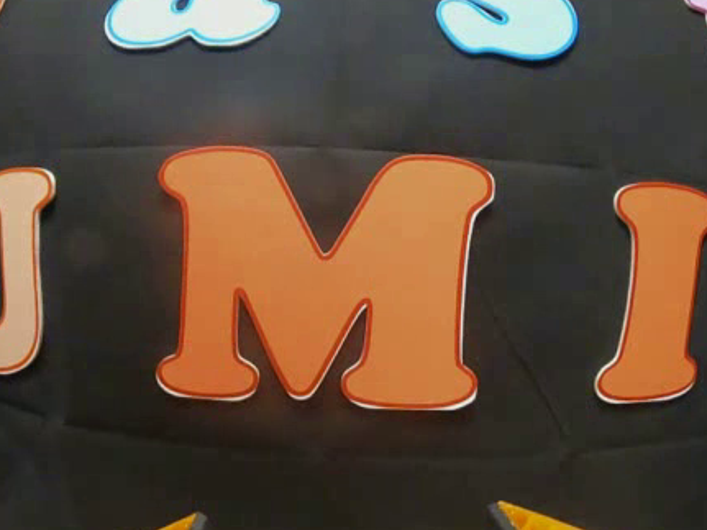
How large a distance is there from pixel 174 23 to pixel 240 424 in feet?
1.86

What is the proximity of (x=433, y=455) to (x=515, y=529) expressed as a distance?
0.47m

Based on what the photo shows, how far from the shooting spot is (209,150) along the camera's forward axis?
55.2 centimetres

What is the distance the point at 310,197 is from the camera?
55.0 cm

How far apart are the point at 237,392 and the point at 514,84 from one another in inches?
20.08

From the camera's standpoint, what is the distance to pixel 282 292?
1.788 ft

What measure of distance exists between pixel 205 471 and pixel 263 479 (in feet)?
0.23

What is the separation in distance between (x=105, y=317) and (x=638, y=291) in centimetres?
62.4

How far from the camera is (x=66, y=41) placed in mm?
575

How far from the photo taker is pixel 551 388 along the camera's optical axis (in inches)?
21.83

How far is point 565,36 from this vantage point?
570 mm

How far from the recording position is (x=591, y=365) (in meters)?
0.55

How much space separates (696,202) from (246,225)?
54.5 cm

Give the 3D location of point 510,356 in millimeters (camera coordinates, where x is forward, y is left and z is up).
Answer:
(554, -175, -113)

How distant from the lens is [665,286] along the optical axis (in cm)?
55.0

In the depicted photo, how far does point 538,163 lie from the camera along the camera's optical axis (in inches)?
21.89

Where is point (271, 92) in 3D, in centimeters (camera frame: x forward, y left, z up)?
(56.5, 9.1, 22.3)

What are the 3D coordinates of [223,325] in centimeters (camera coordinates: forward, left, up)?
(54.8, 13.9, -7.3)
